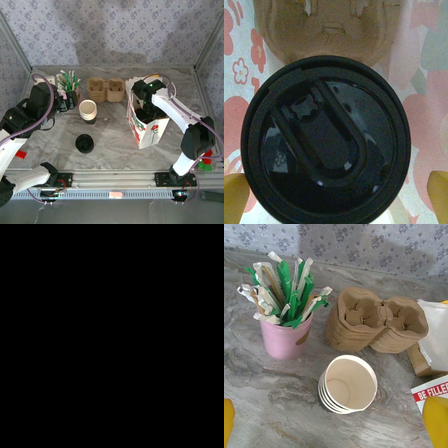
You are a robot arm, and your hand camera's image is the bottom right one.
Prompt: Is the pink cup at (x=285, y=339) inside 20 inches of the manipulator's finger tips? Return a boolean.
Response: True

